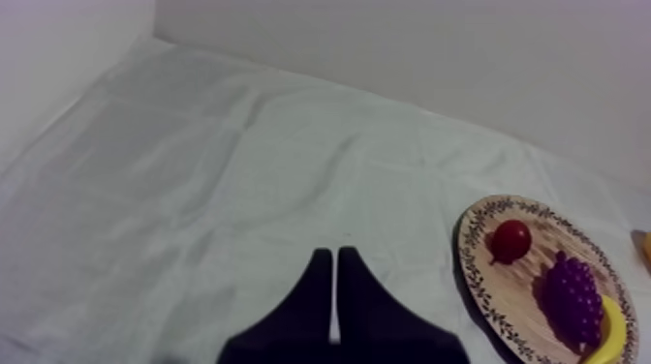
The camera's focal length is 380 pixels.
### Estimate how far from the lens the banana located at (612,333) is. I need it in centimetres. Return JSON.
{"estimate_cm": 31.8}

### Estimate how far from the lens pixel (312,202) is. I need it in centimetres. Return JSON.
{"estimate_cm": 42.3}

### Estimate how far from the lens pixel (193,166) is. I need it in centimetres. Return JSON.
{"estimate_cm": 41.4}

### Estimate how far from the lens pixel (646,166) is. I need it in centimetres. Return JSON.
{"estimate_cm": 72.1}

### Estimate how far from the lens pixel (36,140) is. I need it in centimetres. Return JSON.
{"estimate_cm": 36.8}

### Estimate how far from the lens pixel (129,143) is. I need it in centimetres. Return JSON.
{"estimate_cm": 41.3}

